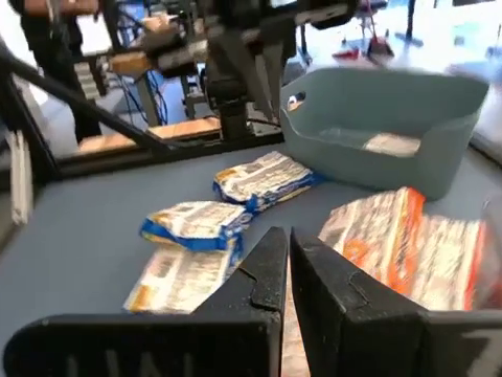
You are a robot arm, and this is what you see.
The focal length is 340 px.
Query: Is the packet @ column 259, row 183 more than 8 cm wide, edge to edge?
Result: Yes
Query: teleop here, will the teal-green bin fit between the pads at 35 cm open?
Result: Yes
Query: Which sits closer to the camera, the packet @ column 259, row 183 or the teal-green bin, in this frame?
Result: The packet
